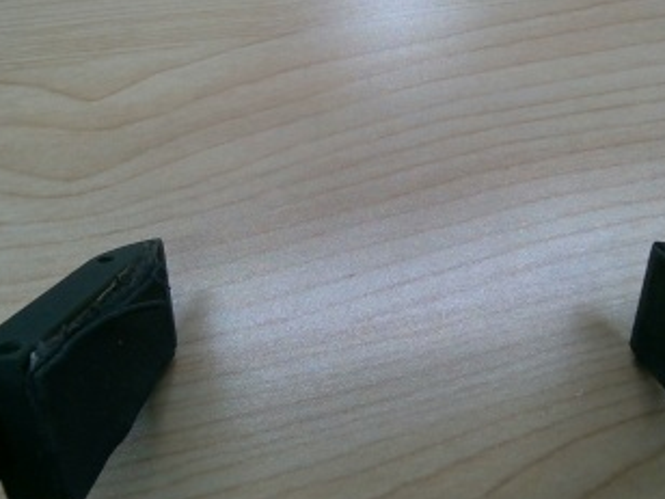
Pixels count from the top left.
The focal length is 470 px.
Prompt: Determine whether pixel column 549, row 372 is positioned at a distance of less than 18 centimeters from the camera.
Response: Yes.

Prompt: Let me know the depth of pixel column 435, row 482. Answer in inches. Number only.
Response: 3.3

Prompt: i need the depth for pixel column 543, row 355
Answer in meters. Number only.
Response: 0.092

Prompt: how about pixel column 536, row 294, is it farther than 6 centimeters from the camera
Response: Yes.

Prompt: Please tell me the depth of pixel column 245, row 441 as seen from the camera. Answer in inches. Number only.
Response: 3.5

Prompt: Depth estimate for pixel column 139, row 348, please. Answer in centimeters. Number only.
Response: 7.6

